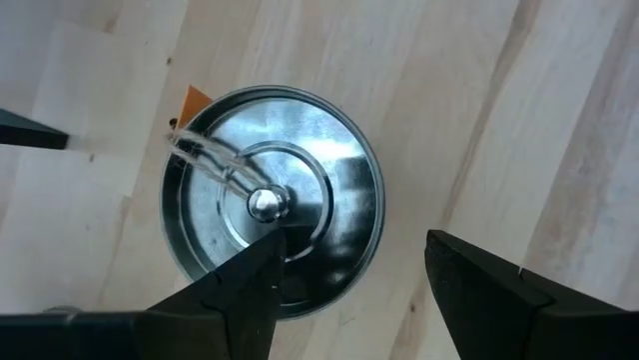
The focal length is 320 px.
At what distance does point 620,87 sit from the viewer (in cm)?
16.4

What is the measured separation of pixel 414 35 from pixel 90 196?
0.756 ft

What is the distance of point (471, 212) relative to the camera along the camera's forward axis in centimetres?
17.7

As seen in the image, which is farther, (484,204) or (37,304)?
(37,304)

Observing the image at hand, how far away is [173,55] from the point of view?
0.671 ft

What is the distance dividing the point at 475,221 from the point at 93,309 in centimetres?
25.1

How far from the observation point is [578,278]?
0.17 metres

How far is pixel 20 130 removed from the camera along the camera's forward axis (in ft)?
0.67

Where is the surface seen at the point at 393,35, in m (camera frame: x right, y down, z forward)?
(0.040, -0.083, 0.182)

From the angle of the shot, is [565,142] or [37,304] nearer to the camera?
[565,142]

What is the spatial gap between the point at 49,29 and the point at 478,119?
0.28 m

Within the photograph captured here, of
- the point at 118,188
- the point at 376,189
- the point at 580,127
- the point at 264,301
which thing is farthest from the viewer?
the point at 118,188

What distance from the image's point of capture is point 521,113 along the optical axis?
172 mm

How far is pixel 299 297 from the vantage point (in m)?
0.11

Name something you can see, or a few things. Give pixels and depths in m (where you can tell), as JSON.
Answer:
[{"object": "silver cup", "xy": [271, 204], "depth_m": 0.107}, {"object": "orange tag", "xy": [192, 100]}]

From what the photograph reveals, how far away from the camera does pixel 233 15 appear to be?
0.20 meters

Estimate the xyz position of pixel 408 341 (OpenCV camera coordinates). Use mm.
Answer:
(50, 90, 184)

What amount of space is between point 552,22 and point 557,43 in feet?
0.04
